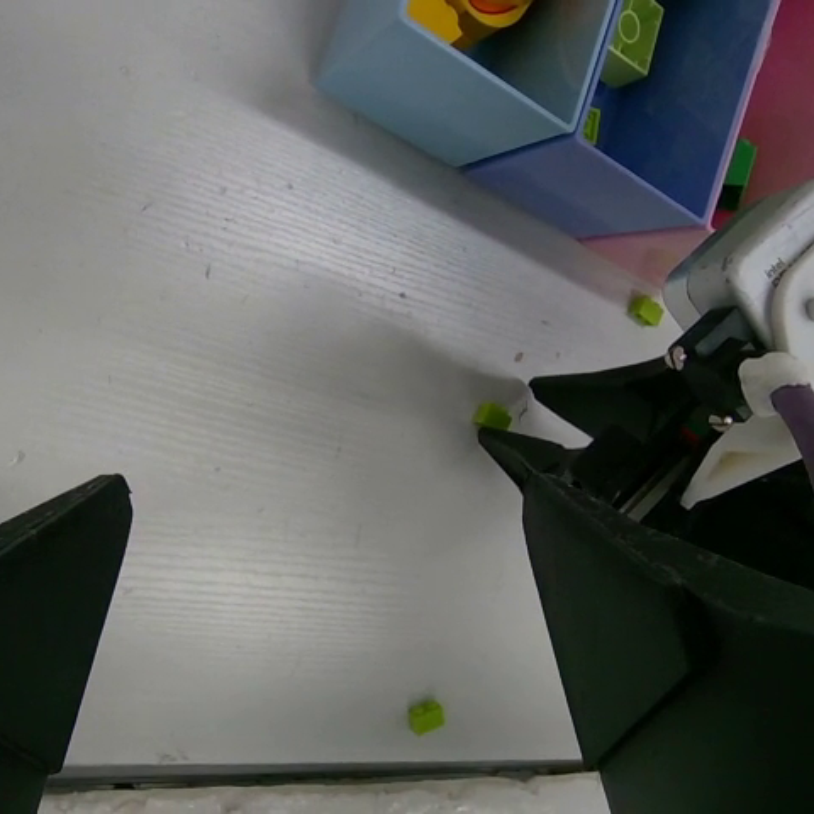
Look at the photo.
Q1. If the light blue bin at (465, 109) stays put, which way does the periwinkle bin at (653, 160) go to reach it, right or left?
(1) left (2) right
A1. (1)

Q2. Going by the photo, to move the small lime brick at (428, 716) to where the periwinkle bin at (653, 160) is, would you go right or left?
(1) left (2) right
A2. (2)

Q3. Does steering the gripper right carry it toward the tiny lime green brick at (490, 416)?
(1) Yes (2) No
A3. (1)

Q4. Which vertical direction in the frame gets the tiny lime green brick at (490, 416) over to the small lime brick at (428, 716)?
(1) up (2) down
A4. (2)

